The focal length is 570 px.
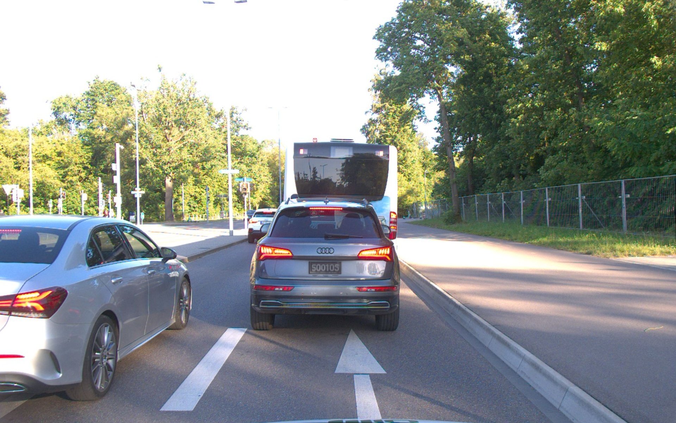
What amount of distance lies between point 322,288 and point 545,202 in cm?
2379

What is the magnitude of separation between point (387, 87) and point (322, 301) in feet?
111

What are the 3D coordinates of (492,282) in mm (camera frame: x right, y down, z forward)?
(2723, 1287, 10393)

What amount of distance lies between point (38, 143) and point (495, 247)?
72.4m

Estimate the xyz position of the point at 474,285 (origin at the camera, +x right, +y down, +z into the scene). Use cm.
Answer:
(231, 130, 1004)

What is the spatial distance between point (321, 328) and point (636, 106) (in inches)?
753

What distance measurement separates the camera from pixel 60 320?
384 cm

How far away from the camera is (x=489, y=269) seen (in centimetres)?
1243

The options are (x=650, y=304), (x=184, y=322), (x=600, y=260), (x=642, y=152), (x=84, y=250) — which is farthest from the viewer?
(x=642, y=152)

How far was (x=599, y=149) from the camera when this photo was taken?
1068 inches

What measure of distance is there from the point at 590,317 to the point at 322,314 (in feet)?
10.9

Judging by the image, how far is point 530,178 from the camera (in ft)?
111

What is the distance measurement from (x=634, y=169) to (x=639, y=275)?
407 inches

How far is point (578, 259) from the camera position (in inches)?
537

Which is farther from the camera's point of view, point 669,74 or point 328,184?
point 669,74

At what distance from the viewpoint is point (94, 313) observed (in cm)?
440

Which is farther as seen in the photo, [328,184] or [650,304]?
[328,184]

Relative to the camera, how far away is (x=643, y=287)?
29.9 ft

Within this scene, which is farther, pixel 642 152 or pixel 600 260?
pixel 642 152

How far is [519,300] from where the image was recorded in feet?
27.5

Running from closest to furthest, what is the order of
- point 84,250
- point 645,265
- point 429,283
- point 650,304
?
1. point 84,250
2. point 650,304
3. point 429,283
4. point 645,265

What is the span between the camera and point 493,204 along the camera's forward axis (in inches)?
1561

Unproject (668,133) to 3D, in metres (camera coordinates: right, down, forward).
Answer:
(10.54, -2.29, 18.42)
